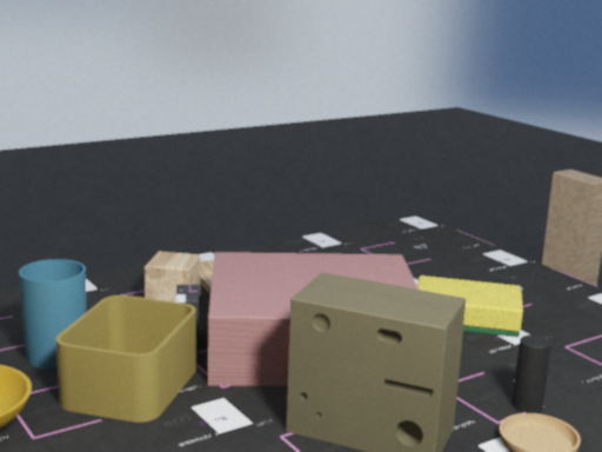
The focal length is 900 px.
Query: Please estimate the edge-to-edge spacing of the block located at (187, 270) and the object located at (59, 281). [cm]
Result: 10
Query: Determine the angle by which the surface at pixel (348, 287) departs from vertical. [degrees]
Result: 90
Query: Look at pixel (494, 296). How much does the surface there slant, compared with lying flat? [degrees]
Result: 0
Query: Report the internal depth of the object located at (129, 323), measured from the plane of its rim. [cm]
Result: 5
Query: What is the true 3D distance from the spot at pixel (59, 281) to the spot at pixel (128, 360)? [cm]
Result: 12
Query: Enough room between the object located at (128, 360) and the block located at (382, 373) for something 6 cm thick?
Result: yes
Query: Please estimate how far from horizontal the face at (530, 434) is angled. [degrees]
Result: 0
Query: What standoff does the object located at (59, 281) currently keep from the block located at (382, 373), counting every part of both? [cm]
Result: 21
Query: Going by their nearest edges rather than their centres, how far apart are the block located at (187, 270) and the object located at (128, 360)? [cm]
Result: 11
